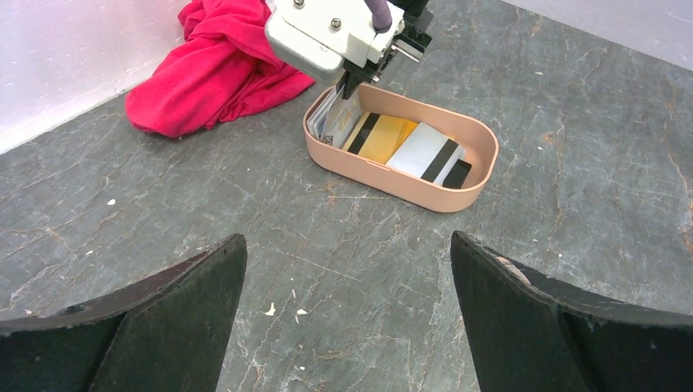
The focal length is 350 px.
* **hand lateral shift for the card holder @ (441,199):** 0.083 m right
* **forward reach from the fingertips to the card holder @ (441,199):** 0.119 m
